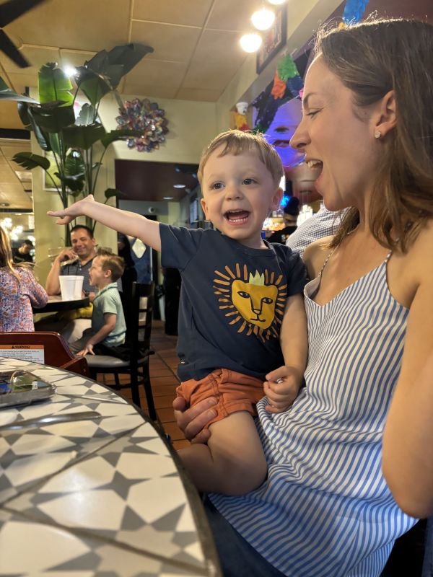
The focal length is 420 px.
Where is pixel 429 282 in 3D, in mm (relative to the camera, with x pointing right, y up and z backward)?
(301, 9, -587)

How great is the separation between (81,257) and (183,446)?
96.6 inches

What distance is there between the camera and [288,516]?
2.32 feet

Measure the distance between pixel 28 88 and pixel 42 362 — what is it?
5.51 metres

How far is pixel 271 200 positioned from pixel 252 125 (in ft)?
13.1

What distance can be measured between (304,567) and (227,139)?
40.3 inches

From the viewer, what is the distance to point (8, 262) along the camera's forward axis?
2637 millimetres

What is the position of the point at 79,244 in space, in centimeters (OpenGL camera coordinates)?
(-139, 45, -421)

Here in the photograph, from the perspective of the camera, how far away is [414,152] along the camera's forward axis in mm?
724

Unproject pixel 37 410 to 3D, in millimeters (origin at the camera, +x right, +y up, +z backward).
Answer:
(-242, -165, -565)

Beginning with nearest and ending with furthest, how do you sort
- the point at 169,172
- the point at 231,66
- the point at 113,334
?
1. the point at 113,334
2. the point at 231,66
3. the point at 169,172

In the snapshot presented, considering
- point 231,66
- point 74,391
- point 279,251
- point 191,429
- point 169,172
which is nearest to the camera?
point 74,391

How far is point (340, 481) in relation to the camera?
68 cm

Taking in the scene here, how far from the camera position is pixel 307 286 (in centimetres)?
102

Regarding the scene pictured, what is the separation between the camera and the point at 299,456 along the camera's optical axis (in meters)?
0.75

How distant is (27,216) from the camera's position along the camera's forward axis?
14867 millimetres

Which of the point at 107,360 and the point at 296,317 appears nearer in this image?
the point at 296,317

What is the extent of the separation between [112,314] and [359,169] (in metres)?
2.60

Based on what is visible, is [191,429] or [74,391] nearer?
[74,391]

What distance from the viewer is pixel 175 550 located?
287 mm

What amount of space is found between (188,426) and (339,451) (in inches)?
14.9

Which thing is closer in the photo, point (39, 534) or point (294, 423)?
point (39, 534)

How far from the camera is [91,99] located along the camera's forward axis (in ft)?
15.0
